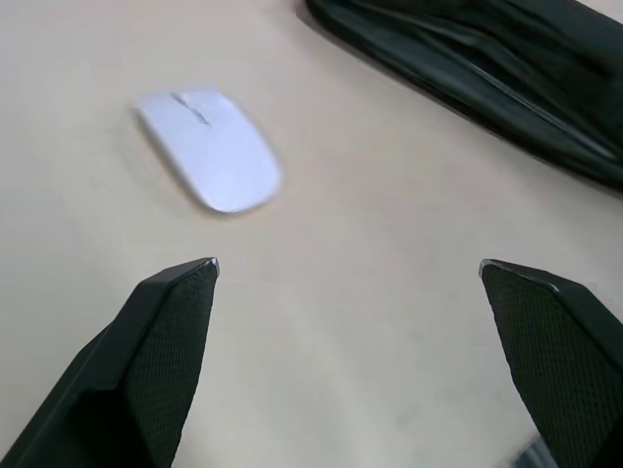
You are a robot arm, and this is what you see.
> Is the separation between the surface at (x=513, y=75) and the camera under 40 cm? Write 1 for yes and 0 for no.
1
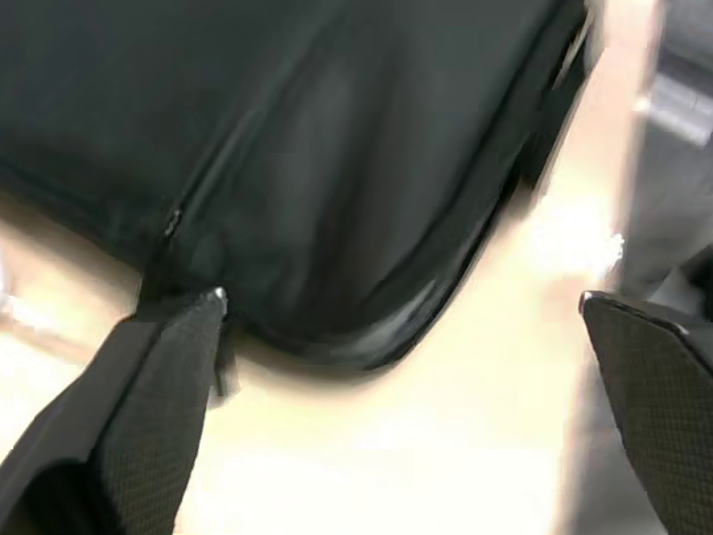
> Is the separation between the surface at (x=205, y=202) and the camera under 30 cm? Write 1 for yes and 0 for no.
1
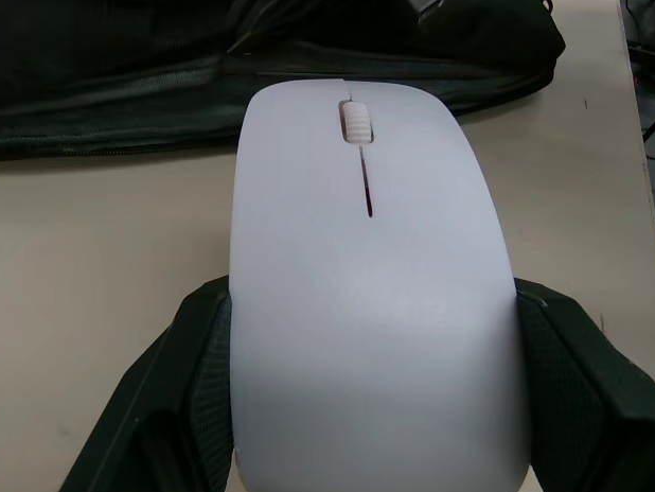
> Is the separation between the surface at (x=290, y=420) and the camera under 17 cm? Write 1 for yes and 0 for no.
1
